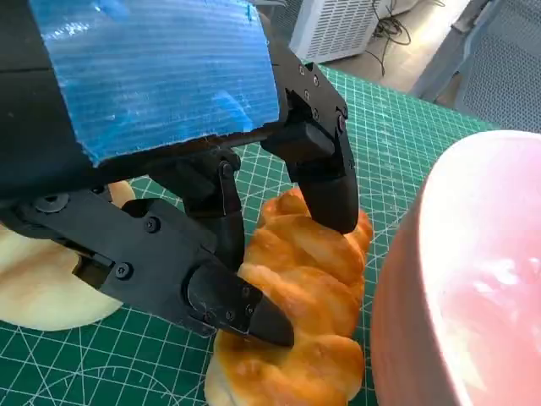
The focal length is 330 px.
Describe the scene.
A black robotic hand with blue material on its back reaches over a golden-brown braided loaf on a green gridded mat. A pink bowl-like container stands to the right, and a round, pale tan object is partly hidden at the left. Part of a white vented device and some dark cables are visible in the background.

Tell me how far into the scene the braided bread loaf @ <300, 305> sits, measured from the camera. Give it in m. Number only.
0.118

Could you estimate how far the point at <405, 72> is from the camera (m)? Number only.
1.909

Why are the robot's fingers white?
The robot's fingers are actually black, not white.

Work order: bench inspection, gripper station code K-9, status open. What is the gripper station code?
The gripper station code is K-9.

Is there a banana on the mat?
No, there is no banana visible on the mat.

